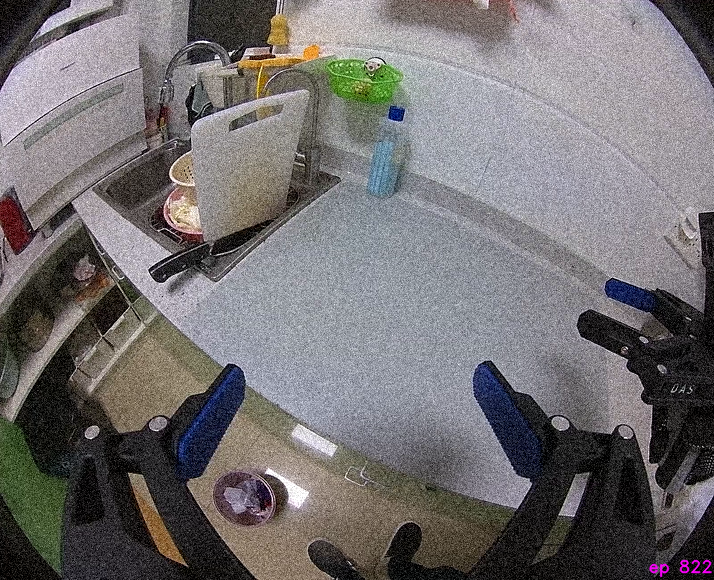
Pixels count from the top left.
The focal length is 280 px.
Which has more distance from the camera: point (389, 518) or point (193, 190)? Point (389, 518).
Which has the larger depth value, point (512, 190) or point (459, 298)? point (512, 190)
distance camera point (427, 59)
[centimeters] Looks like 39.8 cm.
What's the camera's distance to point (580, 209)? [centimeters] About 43.5 cm from the camera.
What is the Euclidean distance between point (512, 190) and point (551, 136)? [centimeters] About 16.1 cm, straight-line.
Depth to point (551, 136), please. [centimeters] Approximately 38.0 cm.
